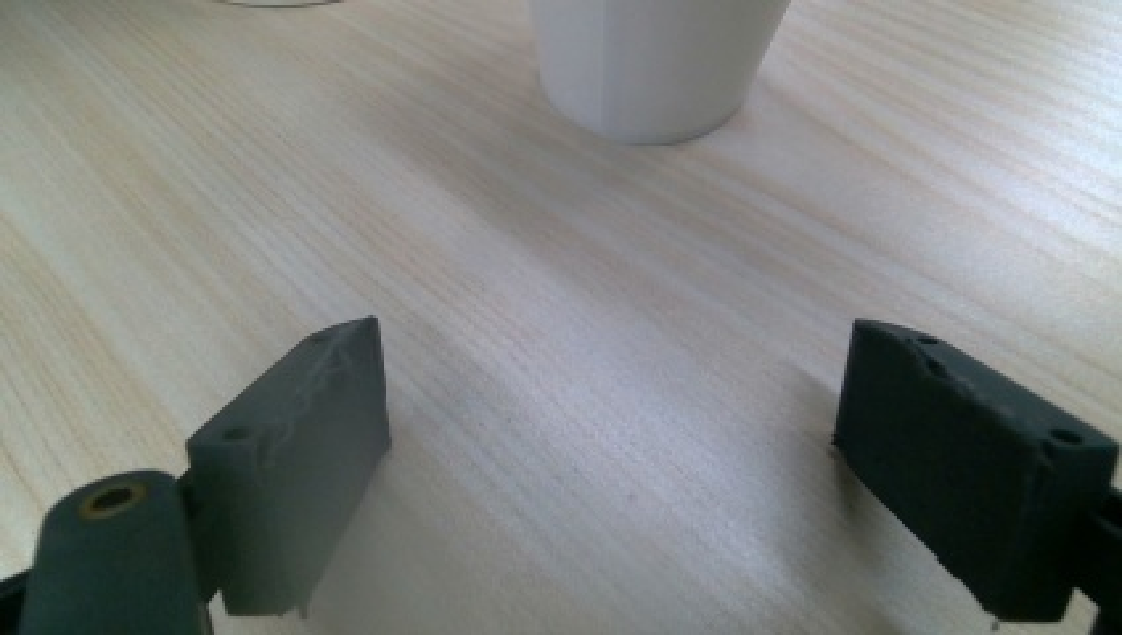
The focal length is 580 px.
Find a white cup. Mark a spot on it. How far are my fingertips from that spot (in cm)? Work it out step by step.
Where the fingertips would meet: pixel (605, 350), depth ≈ 11.2 cm
White cup: pixel (649, 62), depth ≈ 12.3 cm
Forward = object depth - fingertip depth = 12.3 - 11.2 = 1.1 cm
Right of the fingertips ≈ 1.0 cm
Down from the fingertips ≈ -6.1 cm
Total distance = √(forward² + right² + down²) = √(1.1² + 1.0² + (-6.1)²) = 6.3 cm
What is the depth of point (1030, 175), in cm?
13.6
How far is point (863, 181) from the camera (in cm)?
13.5
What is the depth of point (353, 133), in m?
0.143
